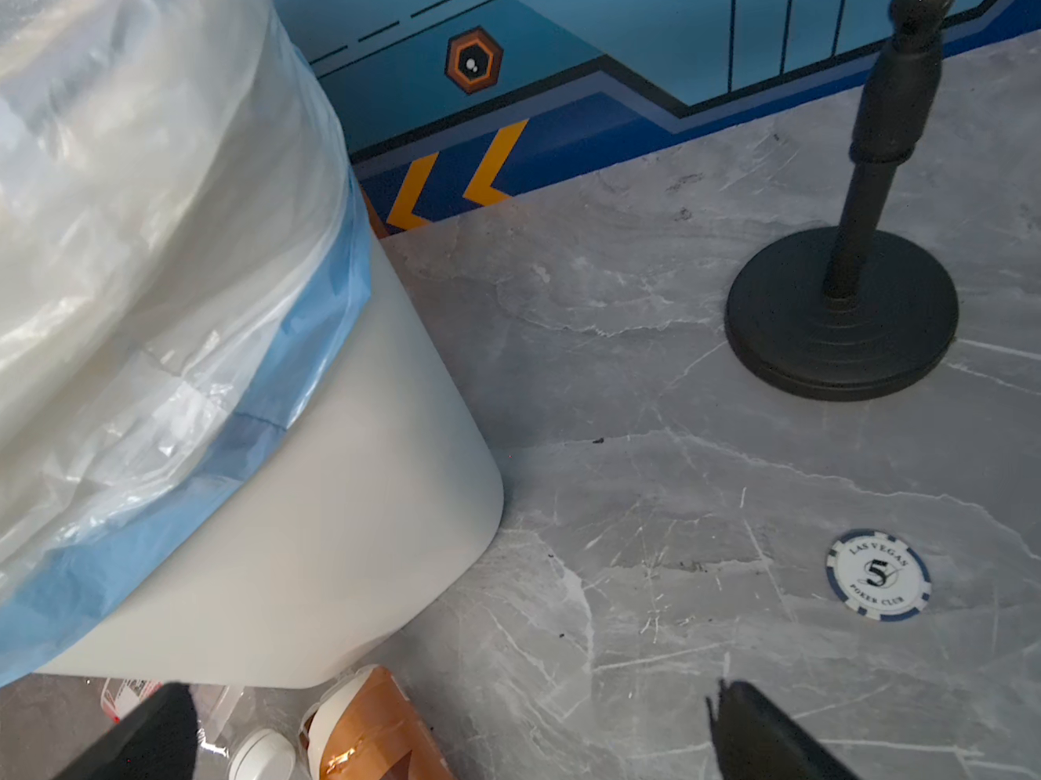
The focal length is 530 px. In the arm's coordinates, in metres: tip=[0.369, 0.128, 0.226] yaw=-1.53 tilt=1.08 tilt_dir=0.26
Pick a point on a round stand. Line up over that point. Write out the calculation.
Round stand: at (839, 352)
Where the gripper would land: (610, 747)
Error right in the picture ~ 0.158 m
Error up in the picture ~ 0.175 m
Picture right, in the arm's axes = (cos(yaw), sin(yaw)) = (cos(-1.53), sin(-1.53)) = (0.041, -0.999)
Picture up, in the arm's axes = (-sin(yaw), cos(yaw)) = (0.999, 0.041)
Move = error right * picture right + error up * picture up = 0.158 * (0.041, -0.999) + 0.175 * (0.999, 0.041) = (0.181, -0.151) m
Goal = tip + move = (0.369, 0.128) + (0.181, -0.151) = (0.550, -0.023) m
Length of the move = sqrt(0.181**2 + (-0.151)**2) = 0.236 m
Lined up already (within 0.02 m)? 0.236 >= 0.02, so no
